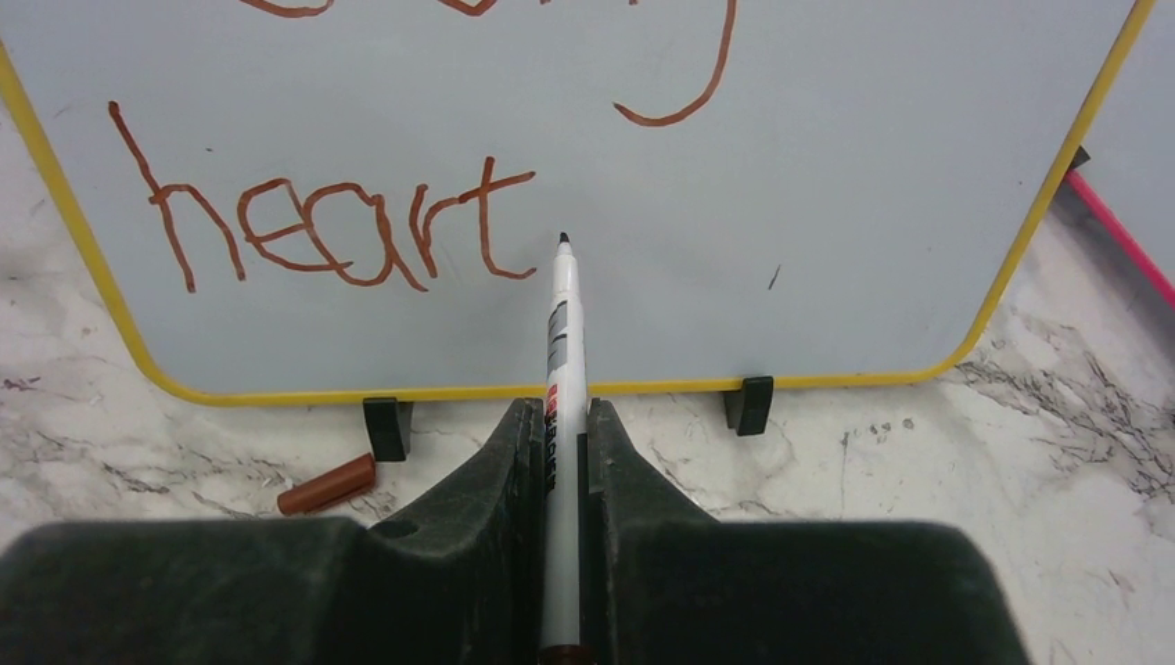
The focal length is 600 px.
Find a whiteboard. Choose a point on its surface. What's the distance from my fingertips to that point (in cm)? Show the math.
Where the fingertips would meet: at (570, 414), depth ≈ 14.9 cm
Whiteboard: at (832, 208), depth ≈ 22.1 cm
Ahead = object depth − fingertip depth = 22.1 − 14.9 = 7.2 cm
Right of the fingertips ≈ 9.4 cm
Down from the fingertips ≈ -6.7 cm
Straight-line distance = √(ahead² + right² + down²) = √(7.2² + 9.4² + (-6.7)²) = 13.6 cm
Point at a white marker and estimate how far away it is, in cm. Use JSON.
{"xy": [561, 319], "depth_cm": 16.2}
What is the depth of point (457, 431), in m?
0.275
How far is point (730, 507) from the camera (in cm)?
27.7
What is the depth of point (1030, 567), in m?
0.282
